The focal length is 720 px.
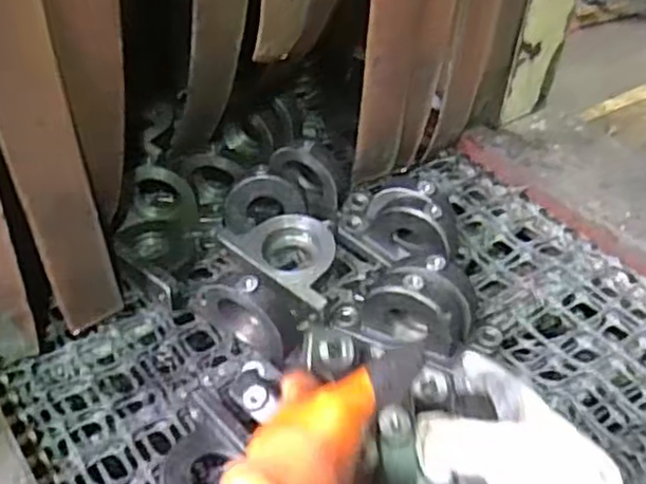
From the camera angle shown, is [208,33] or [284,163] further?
[284,163]

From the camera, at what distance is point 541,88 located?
3.065ft

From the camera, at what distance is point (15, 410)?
2.123 feet

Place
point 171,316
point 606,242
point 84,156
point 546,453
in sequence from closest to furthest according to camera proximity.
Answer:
point 546,453
point 84,156
point 171,316
point 606,242

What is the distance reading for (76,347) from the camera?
704 mm

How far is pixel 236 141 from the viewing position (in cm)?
94.4

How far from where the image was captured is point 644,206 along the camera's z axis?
837 mm

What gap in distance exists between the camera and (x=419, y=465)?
436 mm

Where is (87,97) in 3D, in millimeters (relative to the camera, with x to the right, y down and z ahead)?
(-184, -113, 555)

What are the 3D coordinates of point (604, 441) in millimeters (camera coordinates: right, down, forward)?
(253, 180, 666)

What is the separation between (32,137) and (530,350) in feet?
1.725

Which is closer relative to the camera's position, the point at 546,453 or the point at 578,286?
the point at 546,453

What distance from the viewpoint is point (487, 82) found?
0.876 metres

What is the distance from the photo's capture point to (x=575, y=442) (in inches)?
16.19

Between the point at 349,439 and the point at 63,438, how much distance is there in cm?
37.3

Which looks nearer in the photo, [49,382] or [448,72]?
[49,382]

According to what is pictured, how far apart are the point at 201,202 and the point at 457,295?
0.326 m

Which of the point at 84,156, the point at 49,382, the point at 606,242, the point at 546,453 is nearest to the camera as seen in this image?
the point at 546,453

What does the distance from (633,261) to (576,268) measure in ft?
0.191

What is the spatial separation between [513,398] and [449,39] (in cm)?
46.0

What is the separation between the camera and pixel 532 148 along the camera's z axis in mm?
900

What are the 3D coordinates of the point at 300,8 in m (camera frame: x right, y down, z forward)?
(-0.020, -0.208, 0.643)

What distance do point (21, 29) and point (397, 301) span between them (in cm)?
39.6
